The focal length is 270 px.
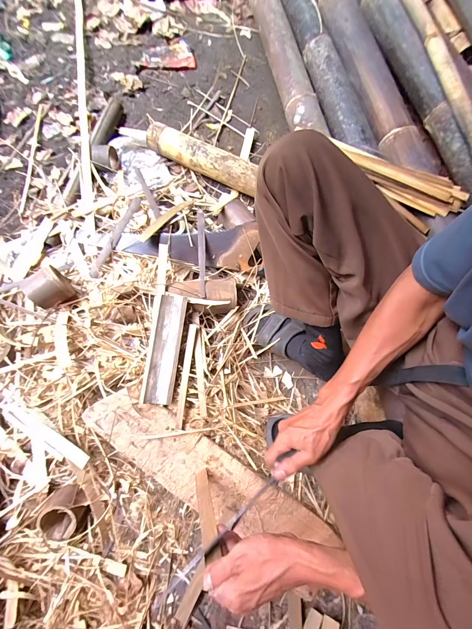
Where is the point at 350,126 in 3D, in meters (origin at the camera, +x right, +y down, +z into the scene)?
(0.286, -0.468, 0.666)

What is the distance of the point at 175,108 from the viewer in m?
0.860

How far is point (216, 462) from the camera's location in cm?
53.8

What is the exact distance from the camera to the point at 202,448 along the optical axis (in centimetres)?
54.4

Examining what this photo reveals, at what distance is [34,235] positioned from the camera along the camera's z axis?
2.206ft

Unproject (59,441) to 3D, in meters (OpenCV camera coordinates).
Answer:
(-0.367, 0.264, 0.555)

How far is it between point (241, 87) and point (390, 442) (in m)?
1.093

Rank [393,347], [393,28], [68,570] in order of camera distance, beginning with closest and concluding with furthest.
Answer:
[393,347]
[68,570]
[393,28]

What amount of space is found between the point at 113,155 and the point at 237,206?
41.0cm

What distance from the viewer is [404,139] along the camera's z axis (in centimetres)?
62.5

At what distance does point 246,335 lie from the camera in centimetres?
62.7

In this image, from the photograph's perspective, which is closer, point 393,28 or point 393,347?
point 393,347

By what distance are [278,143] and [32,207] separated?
0.752 meters

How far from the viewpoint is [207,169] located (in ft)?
2.416

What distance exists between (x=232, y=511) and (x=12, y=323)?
2.095ft

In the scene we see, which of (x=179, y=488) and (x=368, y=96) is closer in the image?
(x=179, y=488)

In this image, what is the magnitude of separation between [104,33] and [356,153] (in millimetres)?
1042

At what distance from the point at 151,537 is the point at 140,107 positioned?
1166mm

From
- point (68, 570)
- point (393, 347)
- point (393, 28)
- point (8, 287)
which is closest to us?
point (393, 347)

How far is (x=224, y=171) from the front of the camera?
719mm

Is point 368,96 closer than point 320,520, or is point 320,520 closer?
point 320,520

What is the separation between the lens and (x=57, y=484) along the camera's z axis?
563 millimetres

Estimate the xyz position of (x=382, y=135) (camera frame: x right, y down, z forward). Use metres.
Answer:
(0.361, -0.441, 0.658)
